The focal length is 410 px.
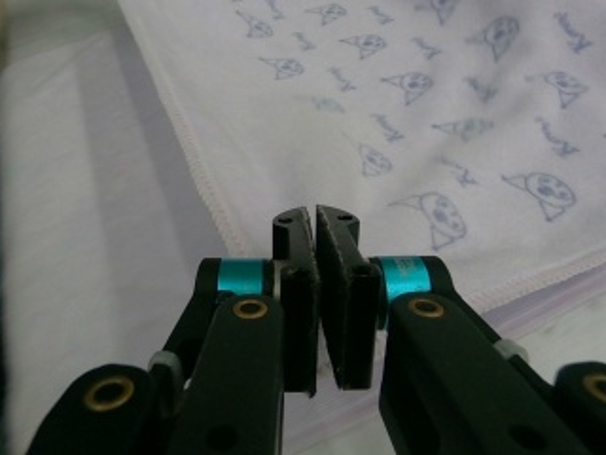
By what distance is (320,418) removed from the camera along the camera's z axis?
147 millimetres

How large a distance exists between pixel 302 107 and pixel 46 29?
27.7 cm

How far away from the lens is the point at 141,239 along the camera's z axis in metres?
0.200

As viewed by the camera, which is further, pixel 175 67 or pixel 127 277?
pixel 175 67

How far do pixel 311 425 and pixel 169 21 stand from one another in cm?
26.0

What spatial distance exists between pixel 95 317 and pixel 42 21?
327 millimetres

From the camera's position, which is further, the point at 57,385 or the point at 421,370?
the point at 57,385

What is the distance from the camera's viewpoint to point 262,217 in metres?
0.181

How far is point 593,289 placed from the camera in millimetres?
170

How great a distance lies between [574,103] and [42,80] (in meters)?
0.351

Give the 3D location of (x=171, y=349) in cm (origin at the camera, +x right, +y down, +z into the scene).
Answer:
(-2.3, 2.1, 7.0)

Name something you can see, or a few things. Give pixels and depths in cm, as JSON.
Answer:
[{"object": "cloth", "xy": [436, 114], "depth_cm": 22.8}]

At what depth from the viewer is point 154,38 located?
0.247m

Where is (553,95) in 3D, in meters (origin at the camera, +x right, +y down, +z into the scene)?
(0.133, -0.070, 0.230)

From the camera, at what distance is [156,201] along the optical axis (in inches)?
8.42

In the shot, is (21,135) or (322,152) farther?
(21,135)

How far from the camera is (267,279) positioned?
8.7cm

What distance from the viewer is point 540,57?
243mm
